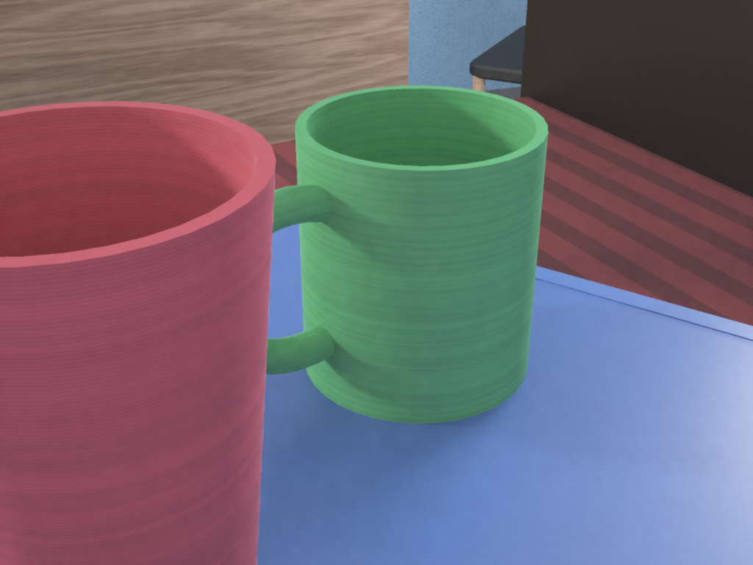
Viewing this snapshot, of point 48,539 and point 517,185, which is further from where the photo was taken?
point 517,185

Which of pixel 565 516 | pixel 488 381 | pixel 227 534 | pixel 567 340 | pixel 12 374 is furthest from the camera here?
pixel 567 340

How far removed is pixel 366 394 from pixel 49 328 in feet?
0.498

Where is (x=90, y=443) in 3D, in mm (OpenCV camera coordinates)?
(-42, 24, 143)

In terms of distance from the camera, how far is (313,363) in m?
0.272

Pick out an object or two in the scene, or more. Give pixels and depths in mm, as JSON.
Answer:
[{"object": "mug", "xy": [415, 249], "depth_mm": 248}]

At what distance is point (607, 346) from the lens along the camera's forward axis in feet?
1.017

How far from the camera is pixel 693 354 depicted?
306 millimetres

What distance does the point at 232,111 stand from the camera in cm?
120.3

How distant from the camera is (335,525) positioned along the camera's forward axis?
0.782 feet

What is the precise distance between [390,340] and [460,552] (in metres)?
0.060

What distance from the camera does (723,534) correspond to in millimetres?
236

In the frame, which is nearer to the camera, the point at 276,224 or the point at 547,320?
the point at 276,224

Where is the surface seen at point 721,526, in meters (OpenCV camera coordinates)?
(0.085, 0.060, 0.238)

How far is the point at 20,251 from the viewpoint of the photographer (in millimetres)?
185

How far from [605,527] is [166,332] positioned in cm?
14.1

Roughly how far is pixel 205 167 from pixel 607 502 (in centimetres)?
13.6

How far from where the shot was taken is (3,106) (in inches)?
42.01
